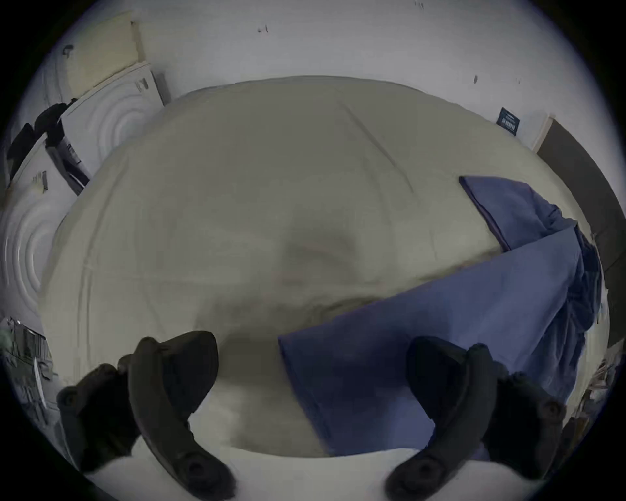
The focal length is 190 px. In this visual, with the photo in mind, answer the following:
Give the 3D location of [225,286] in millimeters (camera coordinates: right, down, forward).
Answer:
(-57, 22, 109)

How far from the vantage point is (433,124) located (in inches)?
9.93

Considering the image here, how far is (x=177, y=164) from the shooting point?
0.188 meters

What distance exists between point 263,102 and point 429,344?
1.465 feet

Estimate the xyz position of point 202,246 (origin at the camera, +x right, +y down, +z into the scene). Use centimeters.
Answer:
(-8.4, -0.4, 12.4)

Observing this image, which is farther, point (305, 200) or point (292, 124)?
point (292, 124)

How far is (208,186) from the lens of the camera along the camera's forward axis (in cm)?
15.7

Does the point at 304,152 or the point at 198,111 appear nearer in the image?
the point at 304,152

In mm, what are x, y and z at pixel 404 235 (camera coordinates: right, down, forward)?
(65, -11, 123)

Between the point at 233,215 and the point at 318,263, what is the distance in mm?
79

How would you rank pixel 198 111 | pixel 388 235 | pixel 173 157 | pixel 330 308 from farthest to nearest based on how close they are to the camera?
pixel 198 111, pixel 173 157, pixel 388 235, pixel 330 308

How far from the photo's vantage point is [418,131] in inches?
8.66

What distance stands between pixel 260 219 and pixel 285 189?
0.035m

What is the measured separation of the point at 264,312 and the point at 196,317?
0.158ft

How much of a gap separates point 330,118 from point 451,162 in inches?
7.07

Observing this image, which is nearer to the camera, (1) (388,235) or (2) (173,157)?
(1) (388,235)

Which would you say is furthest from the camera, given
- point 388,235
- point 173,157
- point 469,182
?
point 173,157

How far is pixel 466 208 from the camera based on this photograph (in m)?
0.138

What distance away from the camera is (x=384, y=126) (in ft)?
0.715

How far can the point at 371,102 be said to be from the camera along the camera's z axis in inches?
11.35

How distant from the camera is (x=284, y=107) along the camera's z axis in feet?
0.861

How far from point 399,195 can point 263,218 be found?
114 mm

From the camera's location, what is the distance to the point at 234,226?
13.1cm
